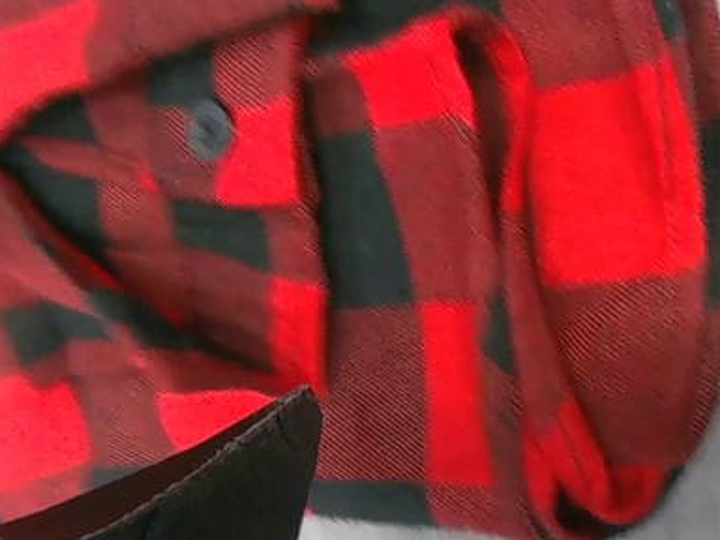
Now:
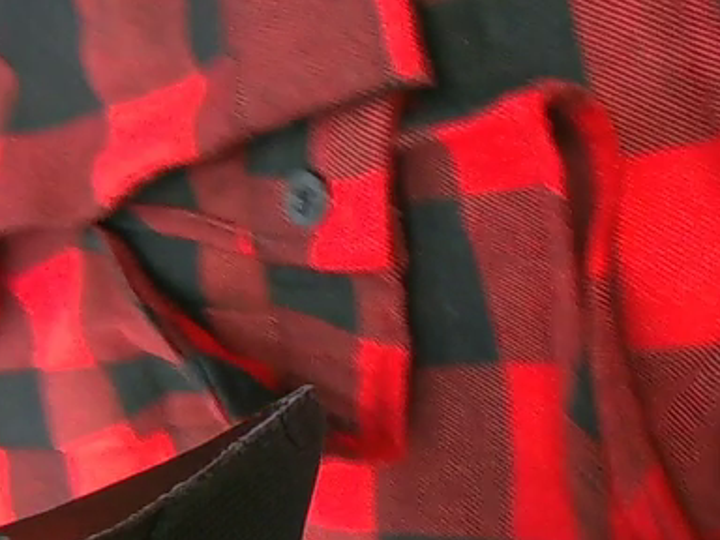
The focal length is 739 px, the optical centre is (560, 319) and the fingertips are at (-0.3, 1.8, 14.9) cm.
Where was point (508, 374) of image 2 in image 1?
[423, 313]
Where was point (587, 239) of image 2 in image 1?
[502, 174]
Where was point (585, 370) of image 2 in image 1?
[502, 307]
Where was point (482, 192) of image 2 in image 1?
[393, 125]
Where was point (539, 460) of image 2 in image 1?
[454, 399]
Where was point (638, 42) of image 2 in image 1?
out of view
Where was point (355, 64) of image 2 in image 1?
out of view
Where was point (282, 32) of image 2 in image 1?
out of view
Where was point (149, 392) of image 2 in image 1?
[48, 341]
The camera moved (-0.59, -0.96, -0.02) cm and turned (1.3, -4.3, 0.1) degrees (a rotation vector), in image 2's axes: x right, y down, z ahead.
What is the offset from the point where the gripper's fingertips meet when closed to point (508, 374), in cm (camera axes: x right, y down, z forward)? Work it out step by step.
Match in image 1: (423, 313)
Lens distortion: small
Without the rotation = (423, 313) rotated by (-1.3, 4.3, -0.1) degrees = (480, 330)
Parallax in y = 330 - 374 = -44 px
Pixels from centre = 330 - 319 = 11 px
Depth = (focal length * move down - pixels from centre * move ahead) / parallax = (739 * (-0.96) - 11 * (-0.02)) / (-44) = (-709.44 - (-0.22)) / (-44) = -709.22 / (-44) = 16.1 cm
Right of the camera = (x - centre x) * depth / focal length = (508 - 560) * 16.1 / 739 = -1.1 cm
Down from the camera = (y - centre y) * depth / focal length = (374 - 319) * 16.1 / 739 = 1.2 cm
Offset = (right, down, depth) - fingertips = (-1.1, 1.2, 16.1) - (-0.3, 1.8, 14.9) = (-0.8, -0.6, 1.2) cm
Would the fingertips close on that exact spot? maybe
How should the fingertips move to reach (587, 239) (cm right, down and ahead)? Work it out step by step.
Match in image 1: (502, 174)
Lens distortion: small
Without the rotation = (502, 174) rotated by (-1.3, 4.3, -0.1) degrees = (557, 192)
Parallax in y = 192 - 239 = -47 px
Pixels from centre = 192 - 319 = -127 px
Depth = (focal length * move down - pixels from centre * move ahead) / parallax = (739 * (-0.96) - (-127) * (-0.02)) / (-47) = (-709.44 - 2.54) / (-47) = -711.98 / (-47) = 15.1 cm
Right of the camera = (x - centre x) * depth / focal length = (587 - 560) * 15.1 / 739 = 0.6 cm
Down from the camera = (y - centre y) * depth / focal length = (239 - 319) * 15.1 / 739 = -1.6 cm
Offset = (right, down, depth) - fingertips = (0.6, -1.6, 15.1) - (-0.3, 1.8, 14.9) = (0.9, -3.4, 0.2) cm
Would the fingertips close on that exact spot? no
